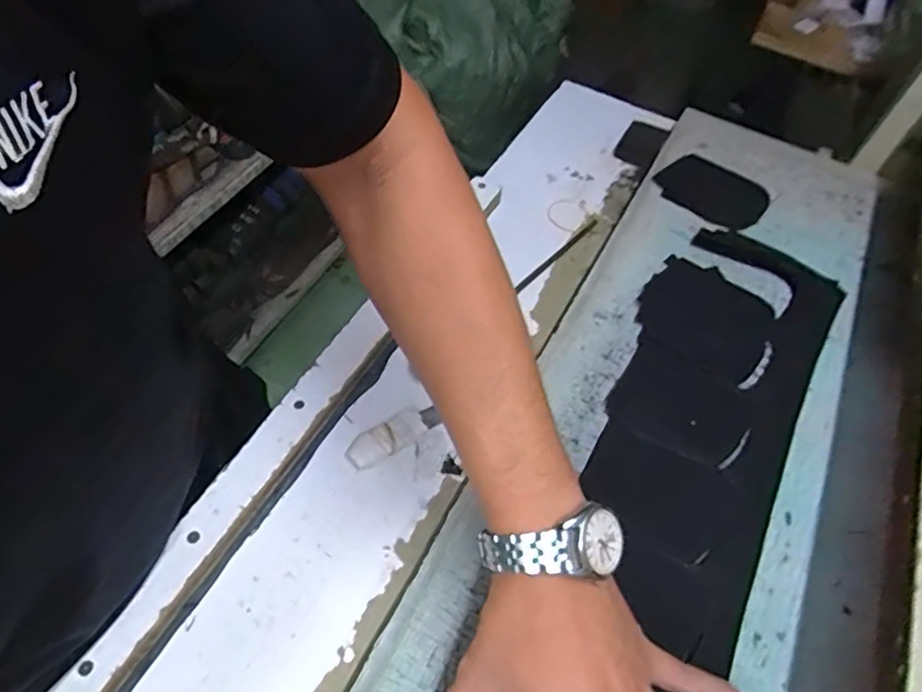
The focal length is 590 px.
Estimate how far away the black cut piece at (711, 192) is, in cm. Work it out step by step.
Opposite edges: (663, 168), (761, 217)
Real size ≈ 11.8 cm
Size in pixels = √((761 - 663)² + (217 - 168)²) = 110 px
Distance from the camera = focal length · real size / size in pixels = 590 · 11.8 / 110 = 63.3 cm
